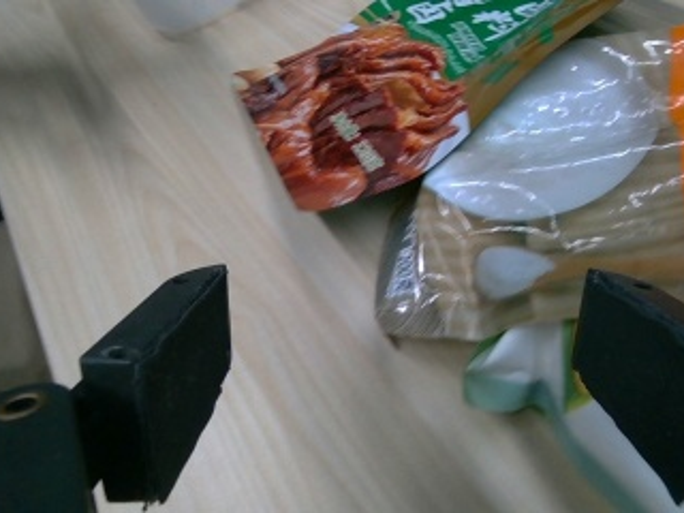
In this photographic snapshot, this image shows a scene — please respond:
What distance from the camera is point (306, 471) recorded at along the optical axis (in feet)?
0.505

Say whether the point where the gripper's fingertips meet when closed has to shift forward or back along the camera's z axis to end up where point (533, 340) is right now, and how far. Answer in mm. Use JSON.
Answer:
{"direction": "forward", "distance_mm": 19}

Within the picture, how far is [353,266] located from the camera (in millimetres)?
195

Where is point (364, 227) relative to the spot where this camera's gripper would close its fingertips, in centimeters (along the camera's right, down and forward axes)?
(-0.2, -1.9, 9.4)

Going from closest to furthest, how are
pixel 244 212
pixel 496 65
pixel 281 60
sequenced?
1. pixel 496 65
2. pixel 244 212
3. pixel 281 60

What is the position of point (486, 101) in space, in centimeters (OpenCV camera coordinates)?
(5.8, -6.2, 18.3)

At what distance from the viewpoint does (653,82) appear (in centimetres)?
16.2

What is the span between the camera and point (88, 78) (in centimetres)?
31.5

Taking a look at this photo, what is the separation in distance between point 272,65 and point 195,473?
0.725ft

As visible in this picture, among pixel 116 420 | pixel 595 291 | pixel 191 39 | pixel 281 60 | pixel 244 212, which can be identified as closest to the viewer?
pixel 116 420

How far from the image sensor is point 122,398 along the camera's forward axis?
0.207 feet

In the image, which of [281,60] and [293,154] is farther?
[281,60]

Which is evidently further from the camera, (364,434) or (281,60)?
(281,60)

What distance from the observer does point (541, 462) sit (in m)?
0.143

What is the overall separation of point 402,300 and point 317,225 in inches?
2.59

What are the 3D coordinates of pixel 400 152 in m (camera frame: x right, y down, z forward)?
(0.024, -0.041, 0.185)

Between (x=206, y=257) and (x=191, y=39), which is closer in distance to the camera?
(x=206, y=257)

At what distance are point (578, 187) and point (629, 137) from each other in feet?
0.086

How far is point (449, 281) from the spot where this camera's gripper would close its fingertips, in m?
0.049

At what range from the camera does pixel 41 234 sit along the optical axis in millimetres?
238

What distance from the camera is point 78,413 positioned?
63 mm

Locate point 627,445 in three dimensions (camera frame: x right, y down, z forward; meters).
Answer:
(0.071, 0.047, 0.112)

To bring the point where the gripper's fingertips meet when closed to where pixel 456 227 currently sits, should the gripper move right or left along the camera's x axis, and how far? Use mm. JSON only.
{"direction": "right", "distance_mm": 28}

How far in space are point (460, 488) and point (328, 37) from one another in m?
0.264

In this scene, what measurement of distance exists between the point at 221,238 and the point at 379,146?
84 millimetres

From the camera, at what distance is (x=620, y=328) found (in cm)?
7.9

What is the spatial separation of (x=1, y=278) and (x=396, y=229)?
12.19 inches
